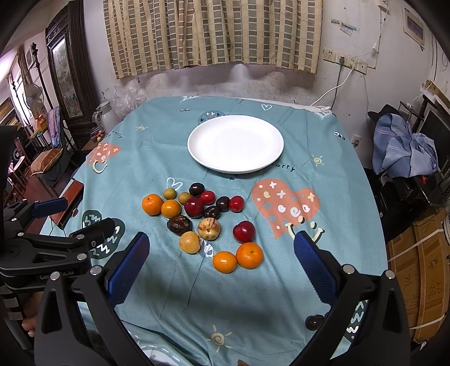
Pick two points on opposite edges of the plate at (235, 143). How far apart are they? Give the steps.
Physical size ≈ 25.5 cm
Edges: (187, 144), (284, 144)
Apparent size = 284 − 187 = 97 px
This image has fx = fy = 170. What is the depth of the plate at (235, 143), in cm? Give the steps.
Distance from the camera = focal length × physical size ÷ apparent size = 170 × 25.5 ÷ 97 = 44.7 cm
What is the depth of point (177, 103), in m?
0.687
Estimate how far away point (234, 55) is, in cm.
86.6
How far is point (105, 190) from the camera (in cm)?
39.0
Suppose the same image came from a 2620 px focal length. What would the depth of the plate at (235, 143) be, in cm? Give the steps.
Distance from the camera = focal length × physical size ÷ apparent size = 2620 × 25.5 ÷ 97 = 688.8 cm
